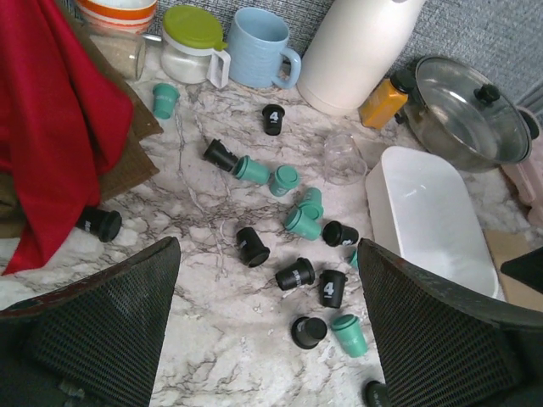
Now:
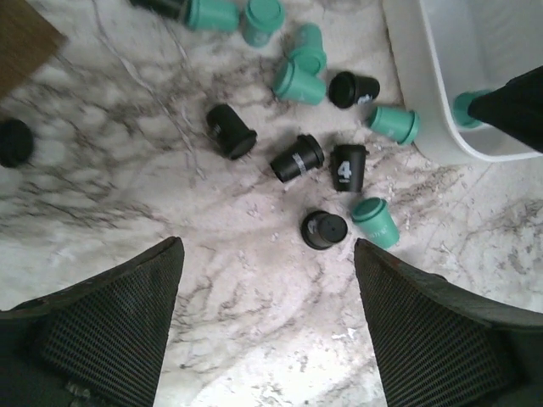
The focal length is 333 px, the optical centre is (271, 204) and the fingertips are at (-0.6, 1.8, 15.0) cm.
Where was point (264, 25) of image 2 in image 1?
[285, 184]
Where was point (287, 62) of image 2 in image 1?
[296, 209]
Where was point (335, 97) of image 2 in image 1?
[327, 237]
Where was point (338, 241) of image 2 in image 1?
[319, 338]
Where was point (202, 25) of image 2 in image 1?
[245, 177]
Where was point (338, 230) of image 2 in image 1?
[320, 330]
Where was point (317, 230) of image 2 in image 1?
[304, 327]
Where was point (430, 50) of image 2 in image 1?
[391, 210]
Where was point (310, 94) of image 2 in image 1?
[310, 232]
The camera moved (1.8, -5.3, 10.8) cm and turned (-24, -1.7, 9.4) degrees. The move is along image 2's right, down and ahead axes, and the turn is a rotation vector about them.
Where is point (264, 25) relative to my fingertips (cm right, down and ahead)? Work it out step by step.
Same point in image 1: (285, 184)
Lens distortion: small
Without the rotation = (285, 184) rotated by (24, 1.7, -9.4) degrees = (281, 28)
Parallax in x = 281 − 264 = 17 px
Pixels from centre = 281 − 271 = 10 px
Depth = (focal length × move right − pixels from centre × move ahead) / parallax = (333 × 1.8 − 10 × 10.8) / 17 = (599.4 − 108) / 17 = 491.4 / 17 = 28.9 cm
Right of the camera ≈ -0.6 cm
Down from the camera ≈ -15.7 cm
From the fingertips = (right, down, depth) − fingertips = (-0.6, -15.7, 28.9) − (-0.6, 1.8, 15.0) = (0.0, -17.5, 13.9) cm
Between the fingers? no
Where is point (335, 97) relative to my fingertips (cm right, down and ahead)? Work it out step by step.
Same point in image 1: (327, 237)
Lens distortion: small
Without the rotation = (327, 237) rotated by (24, 1.7, -9.4) degrees = (334, 83)
Parallax in y = 83 − 97 = -14 px
Pixels from centre = 83 − 204 = -121 px
Depth = (focal length × move down − pixels from centre × move ahead) / parallax = (333 × (-5.3) − (-121) × 10.8) / (-14) = (-1764.9 − (-1306.8)) / (-14) = -458.1 / (-14) = 32.7 cm
Right of the camera = (x − centre x) × depth / focal length = (335 − 271) × 32.7 / 333 = 6.3 cm
Down from the camera = (y − centre y) × depth / focal length = (97 − 204) × 32.7 / 333 = -10.5 cm
From the fingertips = (right, down, depth) − fingertips = (6.3, -10.5, 32.7) − (-0.6, 1.8, 15.0) = (6.9, -12.3, 17.7) cm
Between the fingers? no
